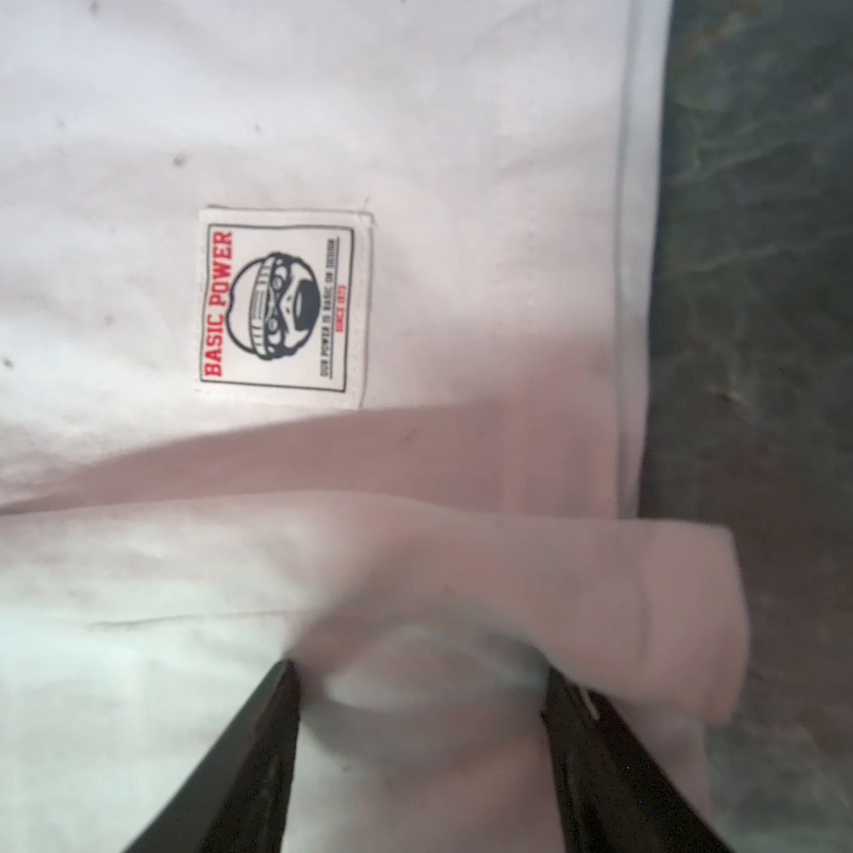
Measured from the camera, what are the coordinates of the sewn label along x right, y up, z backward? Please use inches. (-1.1, 1.1, -3.9)
